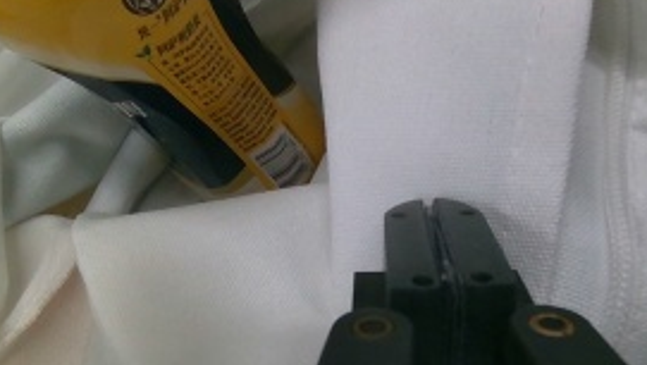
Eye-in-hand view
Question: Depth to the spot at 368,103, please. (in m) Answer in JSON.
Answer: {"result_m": 0.117}

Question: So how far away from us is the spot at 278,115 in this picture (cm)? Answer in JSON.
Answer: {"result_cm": 18.0}

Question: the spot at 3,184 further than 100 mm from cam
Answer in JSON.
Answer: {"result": true}

